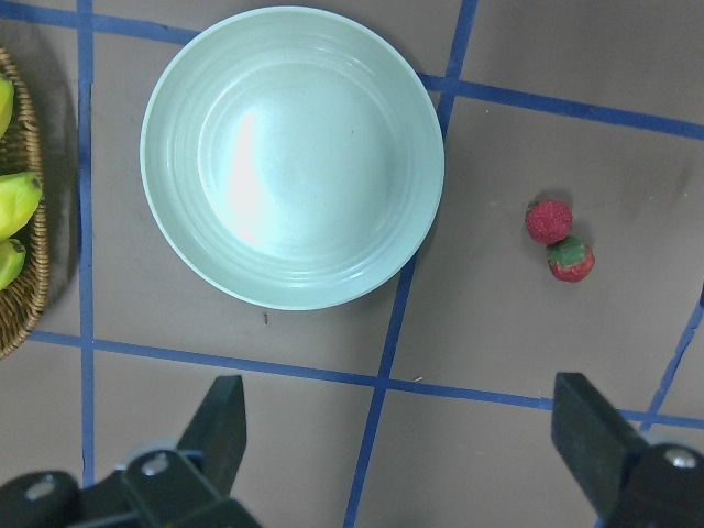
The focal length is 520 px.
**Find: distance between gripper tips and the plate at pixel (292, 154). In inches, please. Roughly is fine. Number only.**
9

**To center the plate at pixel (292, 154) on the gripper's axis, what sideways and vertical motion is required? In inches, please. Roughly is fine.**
left: 3, up: 3

